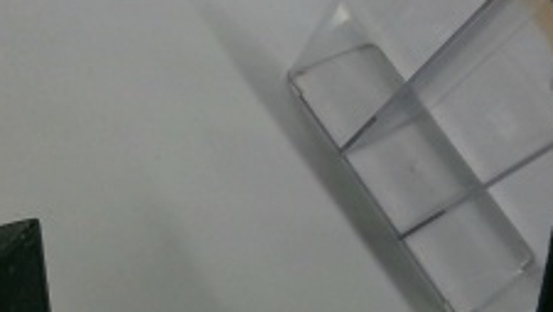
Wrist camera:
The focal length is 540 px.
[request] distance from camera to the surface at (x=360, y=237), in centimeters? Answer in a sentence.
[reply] The surface at (x=360, y=237) is at a depth of 20.9 centimeters.
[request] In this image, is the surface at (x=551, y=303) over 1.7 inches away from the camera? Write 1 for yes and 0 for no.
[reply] 1
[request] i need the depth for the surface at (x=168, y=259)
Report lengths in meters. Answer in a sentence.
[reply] The surface at (x=168, y=259) has a depth from the camera of 0.175 meters.
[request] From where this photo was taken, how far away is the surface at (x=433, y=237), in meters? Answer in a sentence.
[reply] The estimated depth of the surface at (x=433, y=237) from the camera is 0.223 meters.
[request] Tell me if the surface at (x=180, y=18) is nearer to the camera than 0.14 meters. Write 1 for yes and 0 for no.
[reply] 0
